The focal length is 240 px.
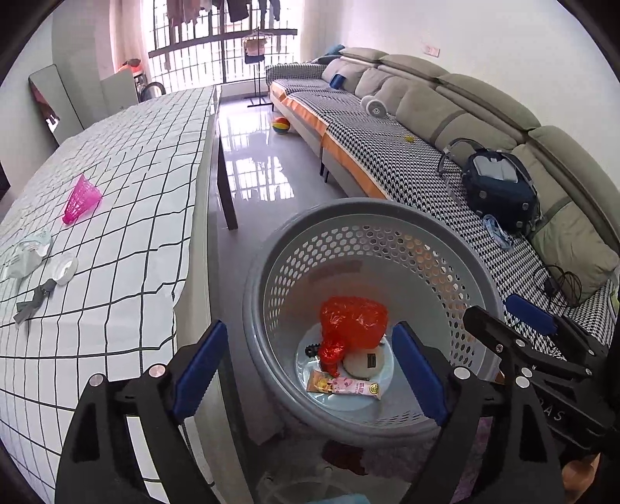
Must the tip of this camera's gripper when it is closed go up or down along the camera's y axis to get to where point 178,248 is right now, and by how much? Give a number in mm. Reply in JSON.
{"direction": "up", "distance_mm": 45}

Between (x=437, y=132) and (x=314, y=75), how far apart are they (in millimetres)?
1858

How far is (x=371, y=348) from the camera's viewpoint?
0.36 metres

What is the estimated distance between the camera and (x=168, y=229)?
0.20m

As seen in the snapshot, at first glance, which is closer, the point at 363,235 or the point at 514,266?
the point at 363,235

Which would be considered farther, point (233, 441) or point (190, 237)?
point (190, 237)

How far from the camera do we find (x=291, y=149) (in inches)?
71.91

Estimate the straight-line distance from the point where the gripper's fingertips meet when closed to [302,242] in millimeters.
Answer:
151

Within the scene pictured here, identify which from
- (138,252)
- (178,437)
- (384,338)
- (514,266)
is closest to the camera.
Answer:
(178,437)

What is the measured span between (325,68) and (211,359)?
300.7cm

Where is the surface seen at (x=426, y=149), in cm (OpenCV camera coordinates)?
(59.4, -56.8, 102.1)

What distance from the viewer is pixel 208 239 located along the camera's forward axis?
203 mm

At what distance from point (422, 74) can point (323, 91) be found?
0.87 metres

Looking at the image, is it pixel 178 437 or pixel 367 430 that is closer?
pixel 178 437

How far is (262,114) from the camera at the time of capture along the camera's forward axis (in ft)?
7.92

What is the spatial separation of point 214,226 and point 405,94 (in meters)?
1.56

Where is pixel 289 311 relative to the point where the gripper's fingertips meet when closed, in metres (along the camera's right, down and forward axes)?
(-0.028, 0.034, 0.178)

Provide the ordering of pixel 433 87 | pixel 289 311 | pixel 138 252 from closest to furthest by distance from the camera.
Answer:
1. pixel 138 252
2. pixel 289 311
3. pixel 433 87

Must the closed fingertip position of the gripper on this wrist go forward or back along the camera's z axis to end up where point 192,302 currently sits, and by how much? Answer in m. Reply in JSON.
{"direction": "forward", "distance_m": 0.027}

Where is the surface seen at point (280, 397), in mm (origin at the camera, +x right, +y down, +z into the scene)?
(-21, 96, 144)

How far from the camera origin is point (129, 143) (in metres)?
0.35

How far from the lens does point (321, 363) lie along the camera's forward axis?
38.1 centimetres

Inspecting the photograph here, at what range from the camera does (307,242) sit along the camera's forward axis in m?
0.28

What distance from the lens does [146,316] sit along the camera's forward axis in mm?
141

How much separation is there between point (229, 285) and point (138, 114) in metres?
0.79

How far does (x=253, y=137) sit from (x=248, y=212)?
1110mm

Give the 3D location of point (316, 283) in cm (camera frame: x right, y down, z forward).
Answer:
(0.8, 3.4, 34.2)
